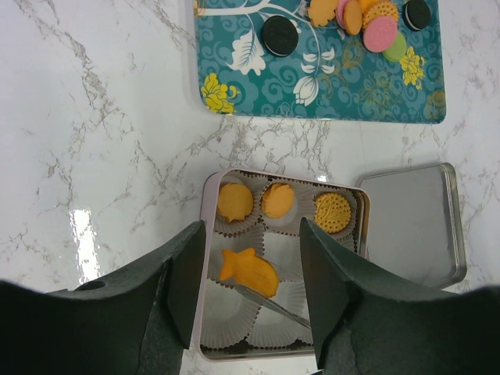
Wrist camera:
> Would turning the camera to the left make the lid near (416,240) drift toward the edge of the frame?
Yes.
> When the gripper slides sideways to push the lid, which side of the gripper trails, right or left, from the camera's view?
Left.
